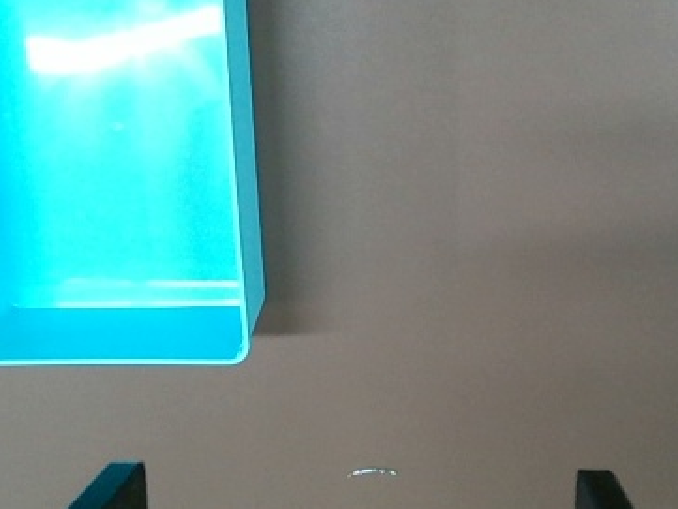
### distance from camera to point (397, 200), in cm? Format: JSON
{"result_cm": 59.0}

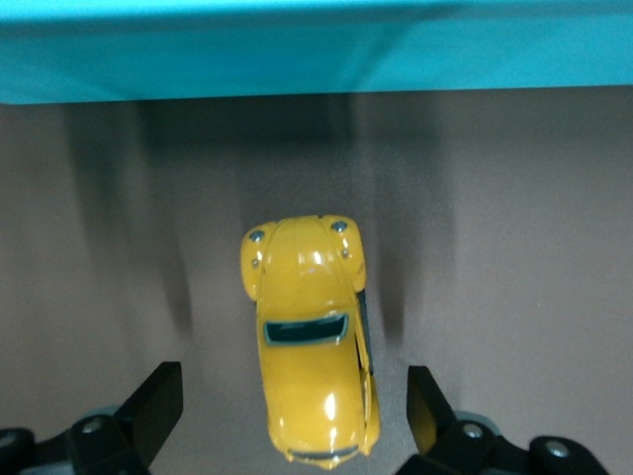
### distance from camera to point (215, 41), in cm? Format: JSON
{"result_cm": 8.7}

